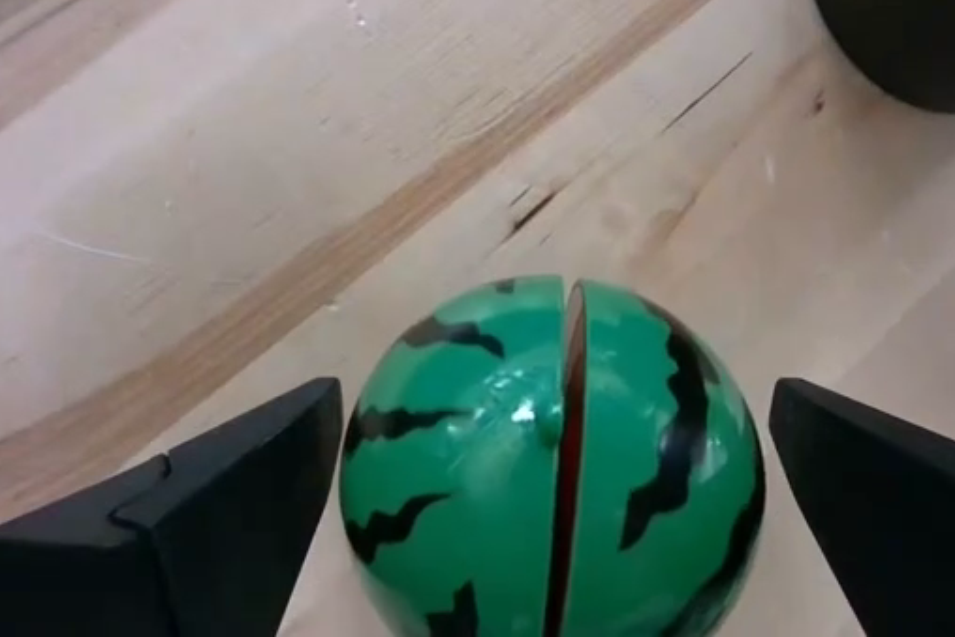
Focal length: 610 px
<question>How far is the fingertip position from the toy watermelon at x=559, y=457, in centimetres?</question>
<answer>3.5 cm</answer>
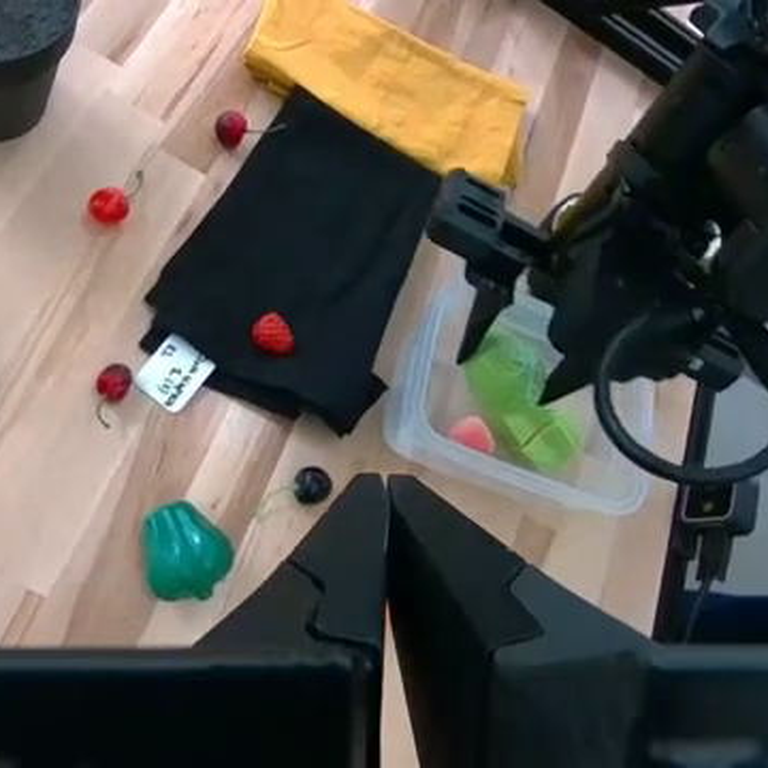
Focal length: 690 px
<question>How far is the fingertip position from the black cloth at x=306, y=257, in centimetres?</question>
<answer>40.6 cm</answer>
